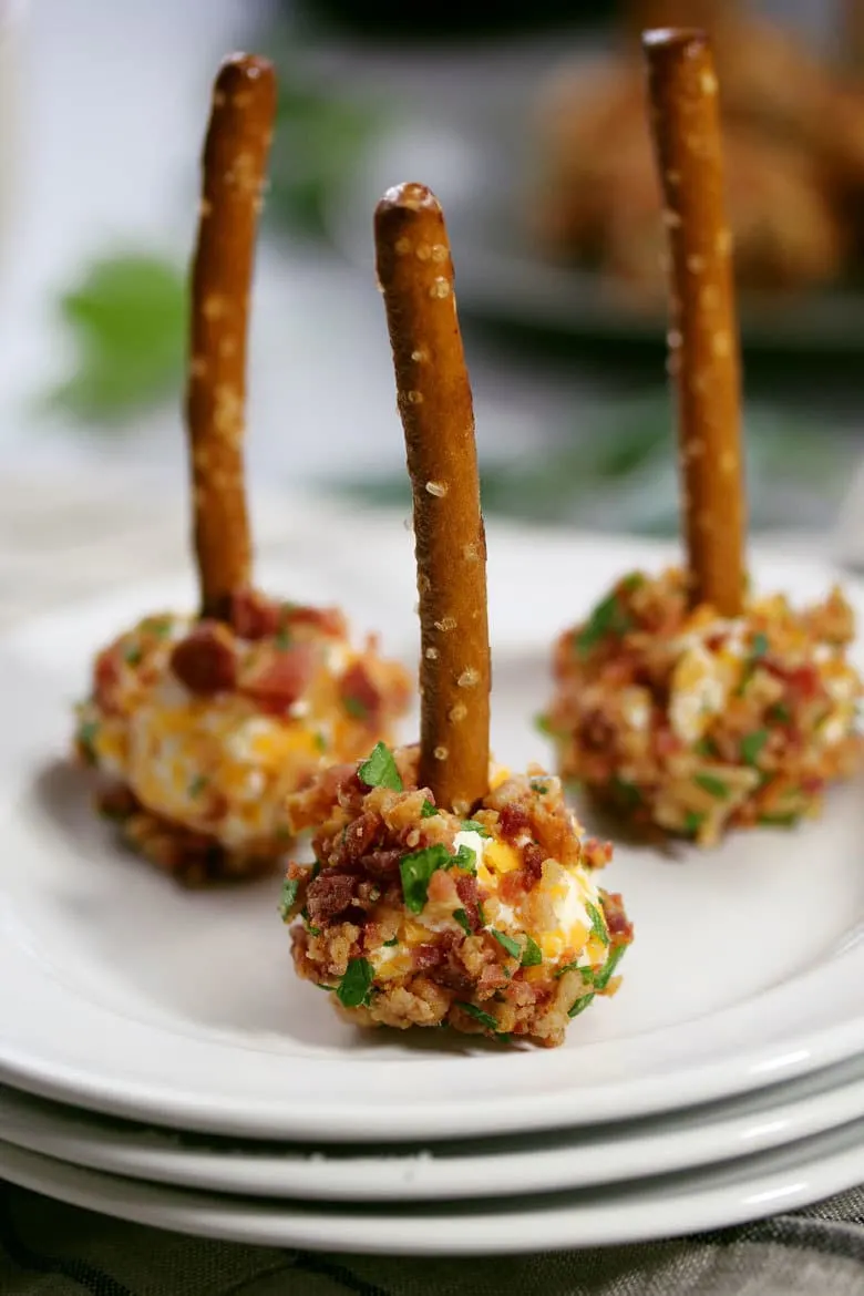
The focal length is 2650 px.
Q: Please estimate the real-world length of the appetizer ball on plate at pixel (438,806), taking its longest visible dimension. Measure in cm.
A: 8.8
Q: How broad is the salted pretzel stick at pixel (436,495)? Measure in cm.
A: 0.6
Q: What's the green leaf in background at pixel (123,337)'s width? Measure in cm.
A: 2.7
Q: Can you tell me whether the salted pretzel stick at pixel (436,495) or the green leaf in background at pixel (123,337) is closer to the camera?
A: salted pretzel stick
